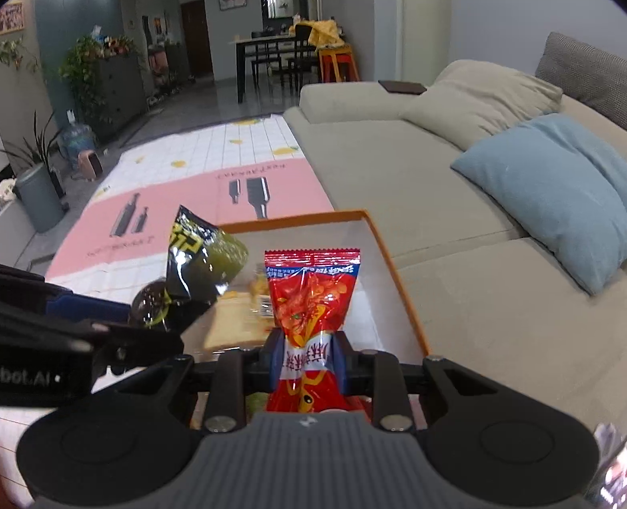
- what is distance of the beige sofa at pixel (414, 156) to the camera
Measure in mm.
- approx. 701 mm
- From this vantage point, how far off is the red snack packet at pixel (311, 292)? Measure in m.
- approx. 0.156 m
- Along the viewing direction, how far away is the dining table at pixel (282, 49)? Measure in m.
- approx. 3.088 m
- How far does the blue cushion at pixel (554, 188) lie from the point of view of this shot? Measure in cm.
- approx. 39.8 cm
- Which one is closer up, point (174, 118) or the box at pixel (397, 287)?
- the box at pixel (397, 287)
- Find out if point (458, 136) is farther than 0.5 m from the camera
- yep
